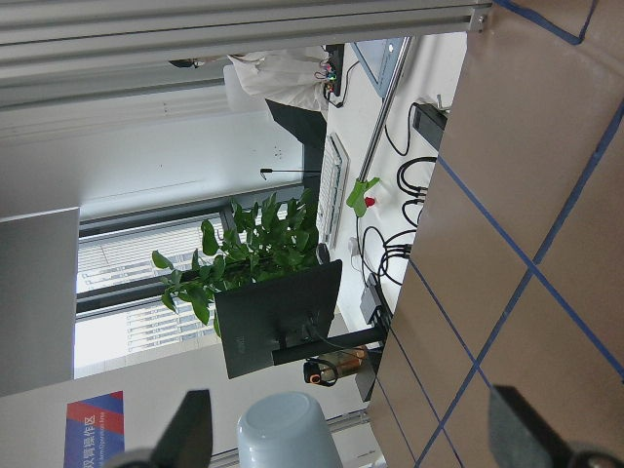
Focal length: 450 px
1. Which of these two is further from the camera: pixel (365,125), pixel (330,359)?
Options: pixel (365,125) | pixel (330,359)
pixel (330,359)
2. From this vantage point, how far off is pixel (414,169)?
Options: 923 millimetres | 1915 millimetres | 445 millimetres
923 millimetres
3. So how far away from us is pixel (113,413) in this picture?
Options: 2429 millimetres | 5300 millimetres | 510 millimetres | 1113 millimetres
2429 millimetres
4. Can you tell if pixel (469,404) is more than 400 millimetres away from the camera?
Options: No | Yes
Yes
